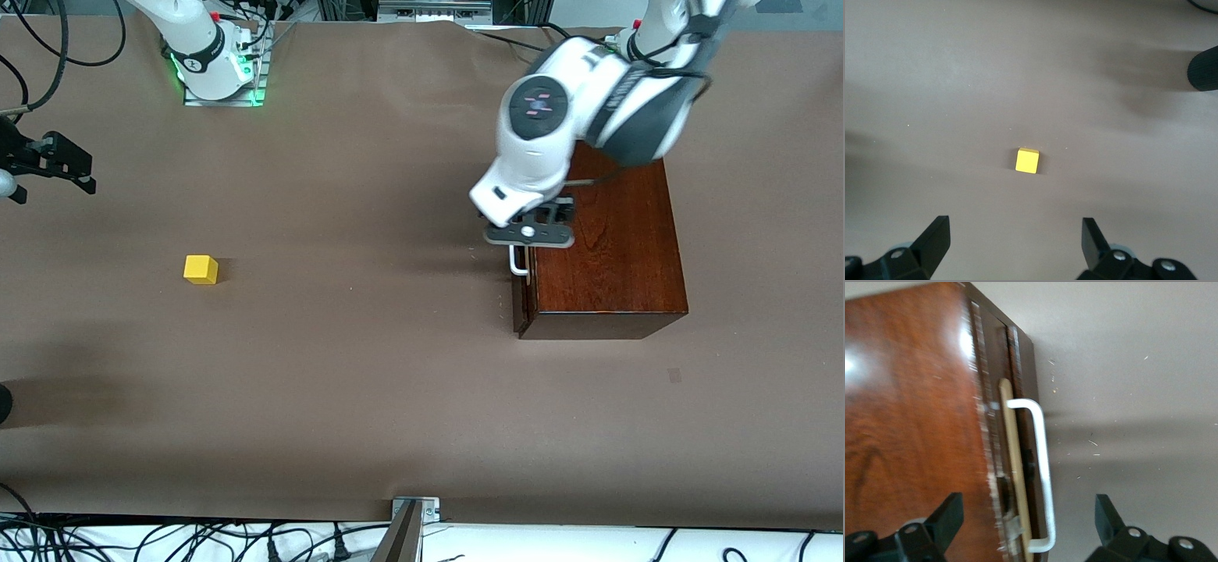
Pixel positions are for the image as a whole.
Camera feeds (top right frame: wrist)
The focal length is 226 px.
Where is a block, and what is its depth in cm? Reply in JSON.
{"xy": [1027, 160], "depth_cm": 53.4}
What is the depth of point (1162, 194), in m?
0.58
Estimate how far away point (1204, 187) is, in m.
0.58
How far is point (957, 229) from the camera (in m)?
0.61
